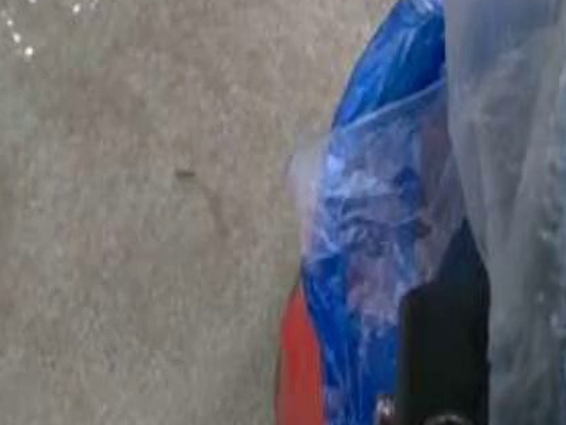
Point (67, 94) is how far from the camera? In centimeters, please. 39.2 cm
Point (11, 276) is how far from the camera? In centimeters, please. 36.0 cm
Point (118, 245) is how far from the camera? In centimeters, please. 38.0 cm
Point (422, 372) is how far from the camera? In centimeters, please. 10.9 cm
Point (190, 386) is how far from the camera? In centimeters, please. 37.3 cm
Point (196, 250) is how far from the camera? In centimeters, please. 39.5 cm
